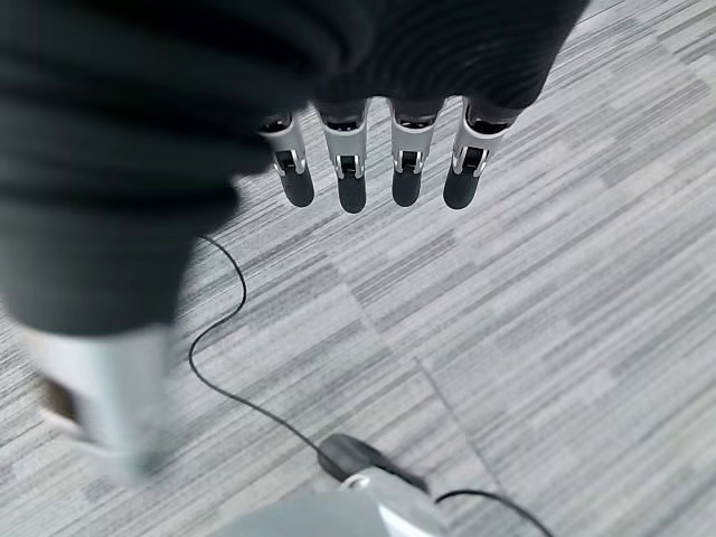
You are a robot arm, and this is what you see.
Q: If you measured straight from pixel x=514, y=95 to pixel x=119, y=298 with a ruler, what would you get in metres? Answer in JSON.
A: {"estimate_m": 0.125}
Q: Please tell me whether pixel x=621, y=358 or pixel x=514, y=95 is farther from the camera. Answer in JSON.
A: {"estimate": "pixel x=621, y=358"}
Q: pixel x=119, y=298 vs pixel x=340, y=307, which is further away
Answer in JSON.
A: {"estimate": "pixel x=340, y=307"}
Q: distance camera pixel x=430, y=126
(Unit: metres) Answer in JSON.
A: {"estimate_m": 0.134}
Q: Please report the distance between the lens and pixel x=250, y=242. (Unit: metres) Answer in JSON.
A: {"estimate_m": 0.685}
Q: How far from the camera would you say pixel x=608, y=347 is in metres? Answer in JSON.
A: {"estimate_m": 0.593}
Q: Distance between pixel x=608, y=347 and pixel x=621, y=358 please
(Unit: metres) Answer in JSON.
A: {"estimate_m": 0.026}
